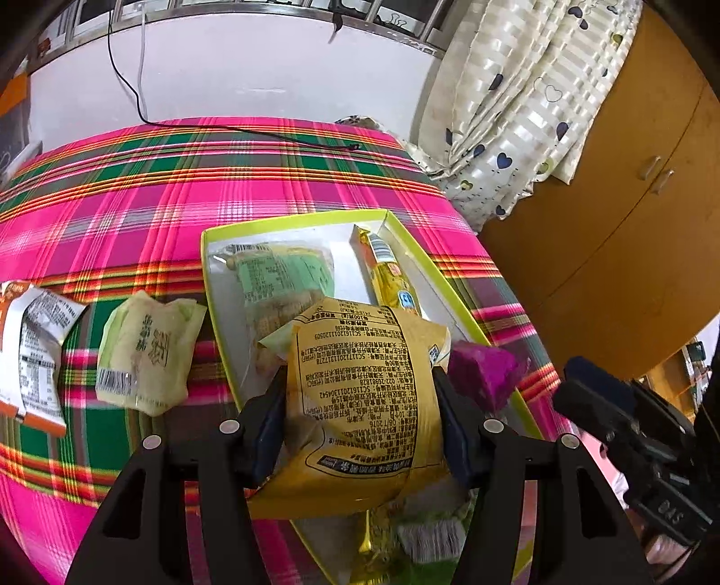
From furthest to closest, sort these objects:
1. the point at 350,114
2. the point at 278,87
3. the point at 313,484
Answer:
the point at 350,114
the point at 278,87
the point at 313,484

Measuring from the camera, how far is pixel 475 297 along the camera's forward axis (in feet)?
0.826

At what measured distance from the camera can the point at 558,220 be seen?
2.259ft

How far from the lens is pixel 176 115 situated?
0.396 metres

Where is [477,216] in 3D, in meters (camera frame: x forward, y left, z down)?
(0.840, -0.401, -0.288)

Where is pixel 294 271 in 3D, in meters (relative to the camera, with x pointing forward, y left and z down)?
(0.139, 0.033, -0.016)

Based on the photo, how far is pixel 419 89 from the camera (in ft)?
1.720

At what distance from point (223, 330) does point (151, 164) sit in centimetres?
26.3

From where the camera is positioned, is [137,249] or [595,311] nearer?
[137,249]

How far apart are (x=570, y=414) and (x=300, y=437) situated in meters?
0.124

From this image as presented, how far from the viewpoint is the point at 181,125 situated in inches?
11.29

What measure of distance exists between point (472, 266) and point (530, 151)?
2.021ft

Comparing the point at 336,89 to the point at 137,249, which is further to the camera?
the point at 336,89

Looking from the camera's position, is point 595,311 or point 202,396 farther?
point 595,311

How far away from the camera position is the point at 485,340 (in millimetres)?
173

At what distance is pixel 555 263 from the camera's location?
727 mm

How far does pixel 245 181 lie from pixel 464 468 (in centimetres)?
29.1

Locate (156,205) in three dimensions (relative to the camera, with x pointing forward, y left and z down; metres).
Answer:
(0.194, 0.186, -0.090)

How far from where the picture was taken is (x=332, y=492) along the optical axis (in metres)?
0.073

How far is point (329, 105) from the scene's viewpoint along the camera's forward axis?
1.680ft

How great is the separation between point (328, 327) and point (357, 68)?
2.080 ft

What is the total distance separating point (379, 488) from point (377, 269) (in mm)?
149

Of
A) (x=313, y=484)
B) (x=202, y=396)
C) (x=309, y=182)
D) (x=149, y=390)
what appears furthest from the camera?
(x=309, y=182)
